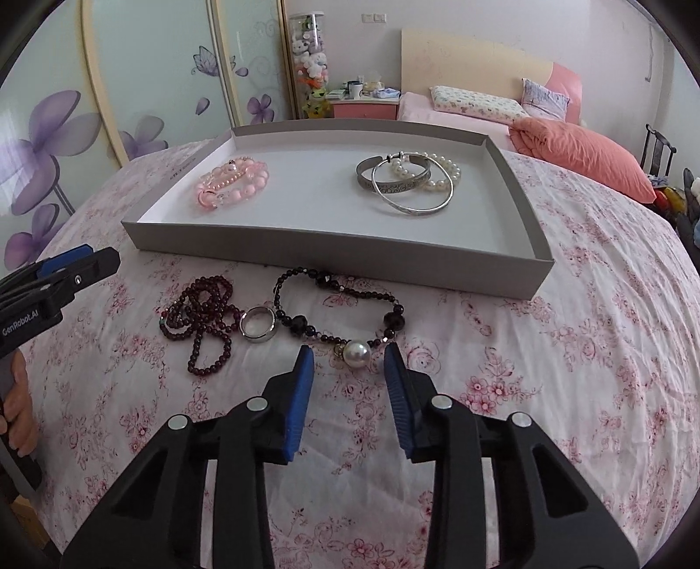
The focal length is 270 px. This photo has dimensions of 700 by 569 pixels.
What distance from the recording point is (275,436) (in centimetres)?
6.5

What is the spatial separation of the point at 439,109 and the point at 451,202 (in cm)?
154.7

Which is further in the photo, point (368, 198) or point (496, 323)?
point (368, 198)

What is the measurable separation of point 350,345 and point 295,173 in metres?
0.194

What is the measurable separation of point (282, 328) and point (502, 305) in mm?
127

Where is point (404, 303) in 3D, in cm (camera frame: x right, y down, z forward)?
(3.1, 1.0, 14.7)

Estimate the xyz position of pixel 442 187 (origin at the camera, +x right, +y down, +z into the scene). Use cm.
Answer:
(8.1, -8.3, 21.2)

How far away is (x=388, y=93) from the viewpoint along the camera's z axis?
5.032 feet

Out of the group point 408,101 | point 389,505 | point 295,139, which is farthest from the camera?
point 408,101

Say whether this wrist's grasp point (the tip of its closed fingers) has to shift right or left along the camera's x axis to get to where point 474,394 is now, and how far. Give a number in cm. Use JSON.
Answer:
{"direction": "right", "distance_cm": 5.9}

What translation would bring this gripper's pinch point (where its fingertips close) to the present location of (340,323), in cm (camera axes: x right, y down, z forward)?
(-0.6, -1.6, 1.2)

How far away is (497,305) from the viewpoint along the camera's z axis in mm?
142

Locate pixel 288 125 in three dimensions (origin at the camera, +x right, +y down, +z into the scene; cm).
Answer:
(-7.4, -19.5, 28.6)

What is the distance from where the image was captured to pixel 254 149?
11.87 inches

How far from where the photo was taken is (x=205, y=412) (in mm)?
111

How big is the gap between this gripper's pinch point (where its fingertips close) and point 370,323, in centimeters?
2.2

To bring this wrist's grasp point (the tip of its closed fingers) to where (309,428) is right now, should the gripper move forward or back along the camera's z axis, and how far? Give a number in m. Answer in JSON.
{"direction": "back", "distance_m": 0.022}

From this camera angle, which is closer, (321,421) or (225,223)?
(321,421)

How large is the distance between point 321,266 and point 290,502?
4.95 inches

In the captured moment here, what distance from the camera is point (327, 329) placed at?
0.140 m

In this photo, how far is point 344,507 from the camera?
8.3 cm

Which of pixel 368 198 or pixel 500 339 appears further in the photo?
pixel 368 198

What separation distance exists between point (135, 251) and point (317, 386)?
0.714ft

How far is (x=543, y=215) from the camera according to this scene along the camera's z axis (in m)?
0.200

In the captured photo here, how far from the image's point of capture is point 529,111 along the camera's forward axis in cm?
125.0

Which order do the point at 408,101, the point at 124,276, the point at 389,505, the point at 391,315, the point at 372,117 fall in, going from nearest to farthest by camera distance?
the point at 389,505
the point at 391,315
the point at 124,276
the point at 408,101
the point at 372,117
